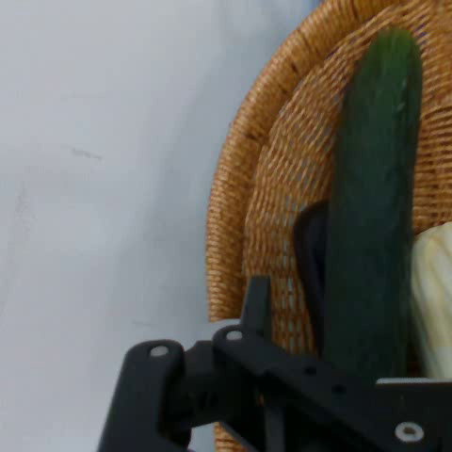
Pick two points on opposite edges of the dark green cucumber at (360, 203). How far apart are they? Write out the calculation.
Real size ≈ 3.7 cm
Endpoints: (329, 202), (411, 207)
Size in pixels = √((411 - 329)² + (207 - 202)²) = 82 px
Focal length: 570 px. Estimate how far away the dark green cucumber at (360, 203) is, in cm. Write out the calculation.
Depth = focal length × real size / size in pixels = 570 × 3.7 / 82 = 25.7 cm
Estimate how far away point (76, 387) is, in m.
0.31
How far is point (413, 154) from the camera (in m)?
0.27
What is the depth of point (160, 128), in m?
0.34
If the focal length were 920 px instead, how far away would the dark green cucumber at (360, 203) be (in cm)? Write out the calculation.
Depth = focal length × real size / size in pixels = 920 × 3.7 / 82 = 41.5 cm
